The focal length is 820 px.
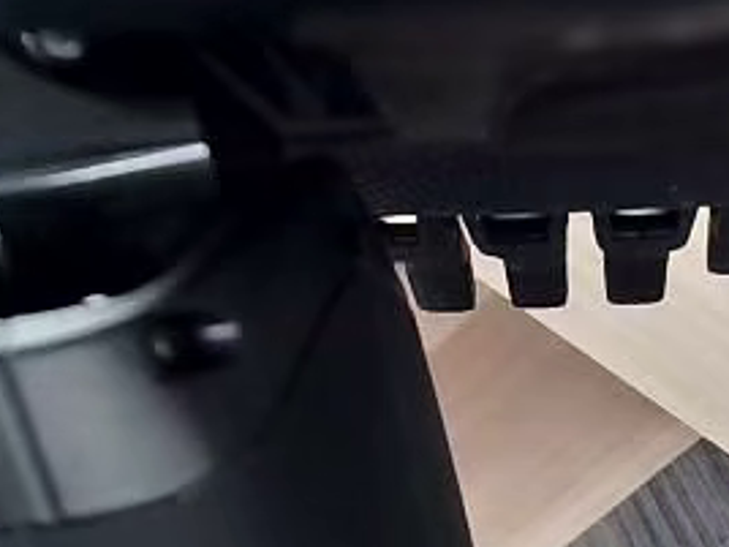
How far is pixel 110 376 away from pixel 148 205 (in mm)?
11

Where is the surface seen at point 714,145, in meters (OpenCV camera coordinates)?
(0.029, -0.011, 0.067)

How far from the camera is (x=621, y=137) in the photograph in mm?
67

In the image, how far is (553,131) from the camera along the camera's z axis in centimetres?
7.1

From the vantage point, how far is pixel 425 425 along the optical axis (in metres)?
0.07

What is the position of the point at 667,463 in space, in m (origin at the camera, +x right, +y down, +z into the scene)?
(0.316, 0.197, 0.806)

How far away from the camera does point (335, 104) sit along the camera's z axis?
5.8 centimetres

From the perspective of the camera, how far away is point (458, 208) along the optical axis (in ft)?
0.26

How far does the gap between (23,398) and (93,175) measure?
1.4 cm

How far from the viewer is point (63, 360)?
5.0 centimetres

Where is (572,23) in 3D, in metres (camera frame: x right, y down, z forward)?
(0.014, -0.017, 0.058)

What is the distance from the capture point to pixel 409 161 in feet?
0.22

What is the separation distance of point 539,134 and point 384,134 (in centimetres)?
1.2

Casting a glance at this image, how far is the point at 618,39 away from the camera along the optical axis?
5.9cm

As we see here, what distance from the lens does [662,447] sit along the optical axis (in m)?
0.80
